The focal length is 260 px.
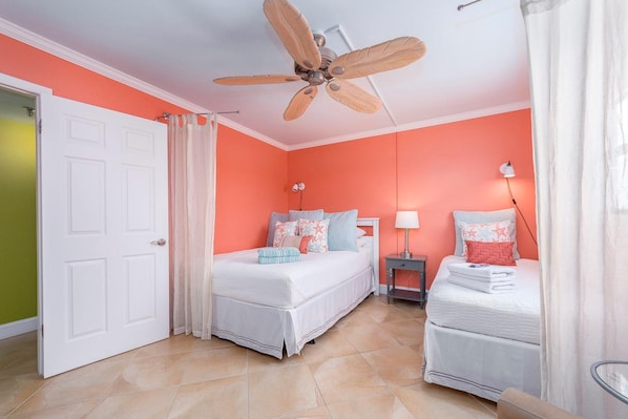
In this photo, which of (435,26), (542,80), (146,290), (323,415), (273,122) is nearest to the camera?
(542,80)

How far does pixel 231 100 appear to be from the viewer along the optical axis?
291 centimetres

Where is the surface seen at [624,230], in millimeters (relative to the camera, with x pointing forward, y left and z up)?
(865, -1035, -70)

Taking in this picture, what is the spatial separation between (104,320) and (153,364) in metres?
0.55

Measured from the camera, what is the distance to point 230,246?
11.6ft

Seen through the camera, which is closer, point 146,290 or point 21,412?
point 21,412

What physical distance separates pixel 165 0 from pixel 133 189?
4.87 feet

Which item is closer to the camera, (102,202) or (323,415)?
(323,415)

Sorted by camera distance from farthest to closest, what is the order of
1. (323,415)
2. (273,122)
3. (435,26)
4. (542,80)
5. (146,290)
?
1. (273,122)
2. (146,290)
3. (435,26)
4. (323,415)
5. (542,80)

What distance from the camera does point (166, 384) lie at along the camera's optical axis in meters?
1.76

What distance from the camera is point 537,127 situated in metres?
1.02

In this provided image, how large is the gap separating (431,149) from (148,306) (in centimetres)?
375

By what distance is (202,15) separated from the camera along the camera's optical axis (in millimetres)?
1685

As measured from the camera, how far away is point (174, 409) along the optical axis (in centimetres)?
154

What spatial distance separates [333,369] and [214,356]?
98 cm

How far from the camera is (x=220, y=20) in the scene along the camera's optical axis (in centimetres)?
173

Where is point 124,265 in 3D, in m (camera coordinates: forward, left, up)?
(2.22, 1.63, -0.48)

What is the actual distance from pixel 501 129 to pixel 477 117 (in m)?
0.32

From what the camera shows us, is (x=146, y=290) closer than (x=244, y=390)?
No

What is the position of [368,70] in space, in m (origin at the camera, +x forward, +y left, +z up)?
(1.65, -0.34, 0.88)

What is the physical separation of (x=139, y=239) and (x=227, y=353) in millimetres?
1266

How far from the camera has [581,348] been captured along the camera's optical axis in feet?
3.10

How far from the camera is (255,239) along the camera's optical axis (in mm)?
3970
